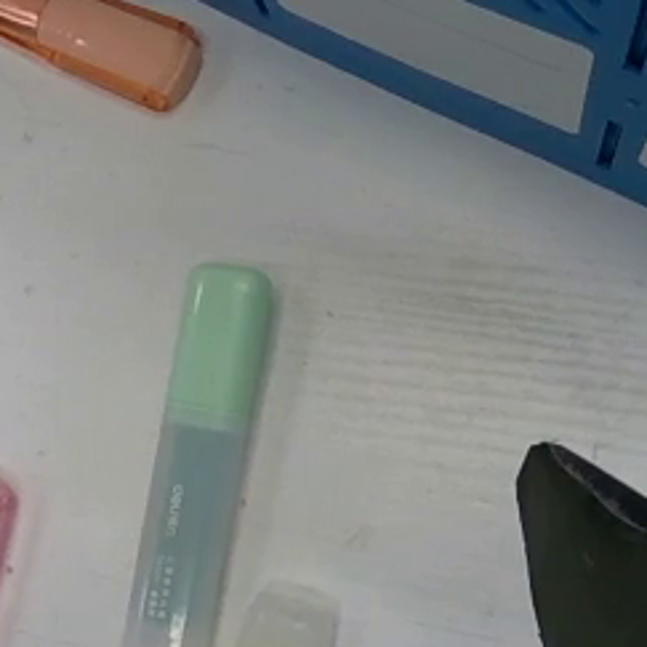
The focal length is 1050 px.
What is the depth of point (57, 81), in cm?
32.5
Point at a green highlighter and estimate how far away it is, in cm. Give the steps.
Position in the image: (195, 475)
Edge pixels: (154, 476), (240, 492)
Size in the image = √((240 - 154)² + (492 - 476)²) = 87 px
Physical size ≈ 2.4 cm
Depth = focal length · physical size / size in the image = 1050 · 2.4 / 87 = 29.0 cm
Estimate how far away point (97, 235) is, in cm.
31.5
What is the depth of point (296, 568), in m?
0.29
